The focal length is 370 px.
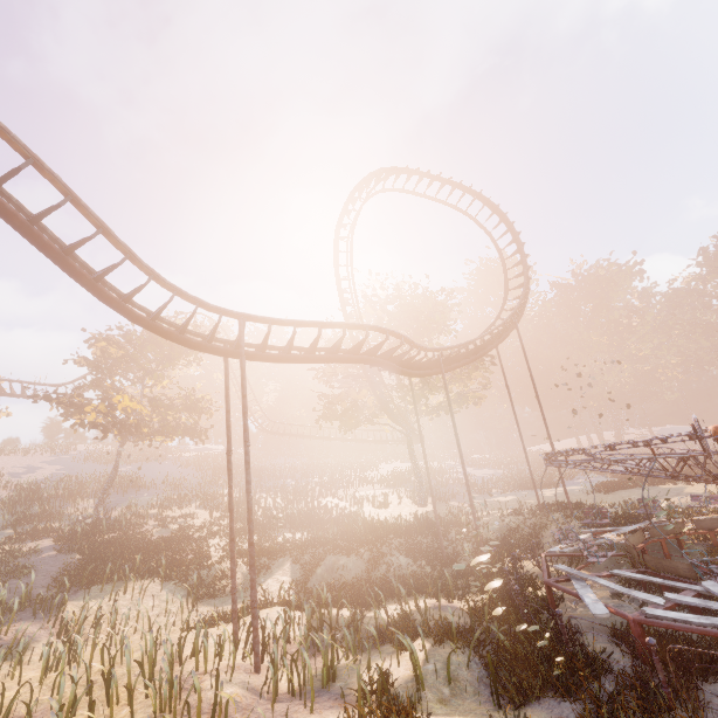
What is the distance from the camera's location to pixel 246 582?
1710 centimetres

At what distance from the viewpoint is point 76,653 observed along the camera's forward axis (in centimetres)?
1158

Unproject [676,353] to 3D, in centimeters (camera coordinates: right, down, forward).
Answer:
(5473, -92, 6449)

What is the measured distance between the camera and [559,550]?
13.3 m

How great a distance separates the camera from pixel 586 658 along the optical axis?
7.61 metres

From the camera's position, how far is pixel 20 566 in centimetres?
1833

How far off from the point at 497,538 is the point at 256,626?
14.5 meters

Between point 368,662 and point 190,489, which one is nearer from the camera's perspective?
point 368,662

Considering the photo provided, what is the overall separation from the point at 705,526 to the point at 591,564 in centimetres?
421

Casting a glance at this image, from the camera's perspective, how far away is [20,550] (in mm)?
20667

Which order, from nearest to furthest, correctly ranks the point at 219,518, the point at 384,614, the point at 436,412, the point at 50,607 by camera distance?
1. the point at 384,614
2. the point at 50,607
3. the point at 219,518
4. the point at 436,412

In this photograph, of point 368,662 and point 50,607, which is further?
point 50,607

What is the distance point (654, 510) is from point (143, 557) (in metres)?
23.7

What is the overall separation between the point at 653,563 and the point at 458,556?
9.21m

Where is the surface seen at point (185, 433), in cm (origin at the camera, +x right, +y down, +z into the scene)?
(-1362, 582, 2944)

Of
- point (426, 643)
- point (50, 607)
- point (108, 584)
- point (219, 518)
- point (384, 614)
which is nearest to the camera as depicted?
point (426, 643)

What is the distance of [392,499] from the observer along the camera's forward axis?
33757mm

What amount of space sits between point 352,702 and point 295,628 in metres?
4.71

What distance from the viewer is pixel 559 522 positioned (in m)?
18.7

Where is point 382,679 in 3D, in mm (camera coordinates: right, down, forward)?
(483, 6458, 7614)

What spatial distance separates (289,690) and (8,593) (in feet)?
48.6

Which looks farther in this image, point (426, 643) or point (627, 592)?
point (426, 643)

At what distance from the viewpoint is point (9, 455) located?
48.4 m
